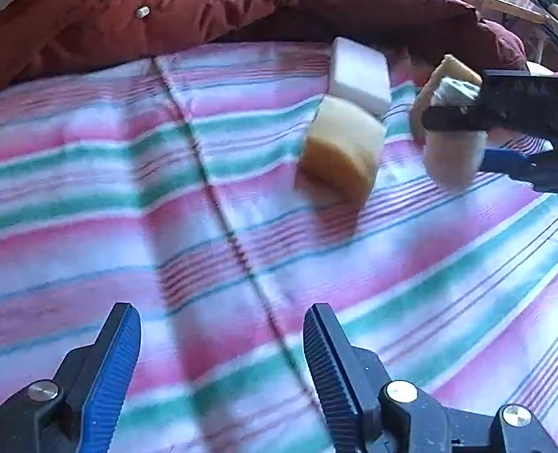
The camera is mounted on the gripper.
depth order the spot at (283, 250) vs the spot at (98, 441) - farther:
the spot at (283, 250)
the yellow sponge at (341, 151) to the spot at (45, 321) dist:
8.1 inches
depth to the yellow sponge at (341, 151):
10.4 inches
distance between the spot at (513, 361) and the spot at (292, 280):
6.5 inches
the spot at (53, 198) z distance from camera:
8.9 inches
the spot at (2, 122) camera distance:
9.9 inches
